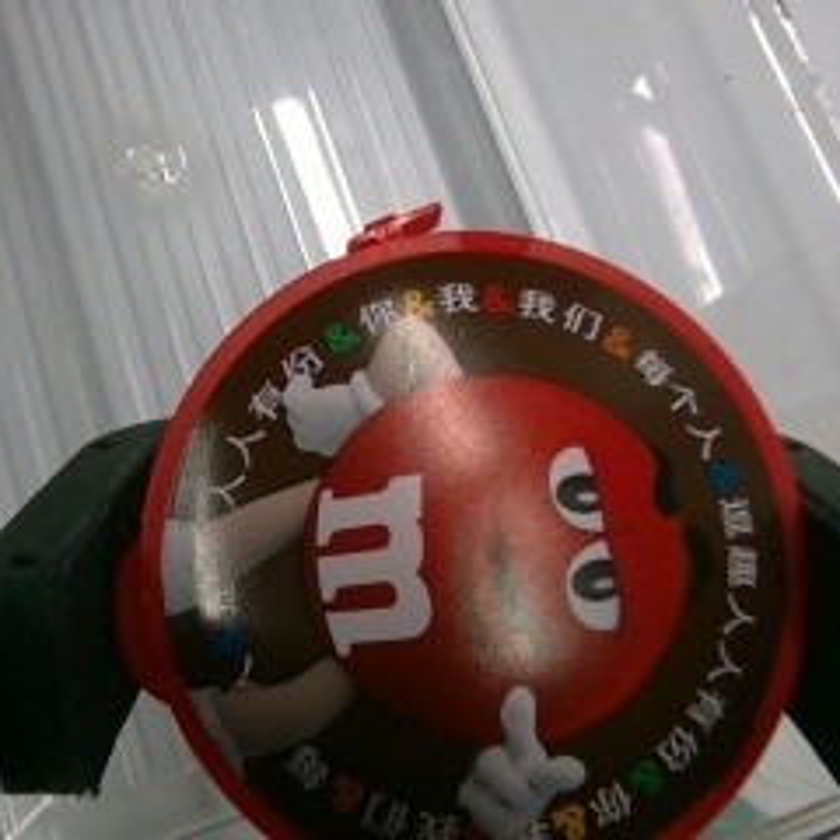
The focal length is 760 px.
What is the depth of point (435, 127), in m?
0.168
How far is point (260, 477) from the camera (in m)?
0.062
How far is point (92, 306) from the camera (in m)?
0.154
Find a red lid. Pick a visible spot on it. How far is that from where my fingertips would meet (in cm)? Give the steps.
Where the fingertips would meet: pixel (433, 463), depth ≈ 11.2 cm
Red lid: pixel (474, 579), depth ≈ 6.1 cm
Ahead = object depth − fingertip depth = 6.1 − 11.2 = -5.1 cm
Right of the fingertips ≈ -0.1 cm
Down from the fingertips ≈ 0.6 cm
Distance = √(ahead² + right² + down²) = √((-5.1)² + (-0.1)² + 0.6²) = 5.1 cm
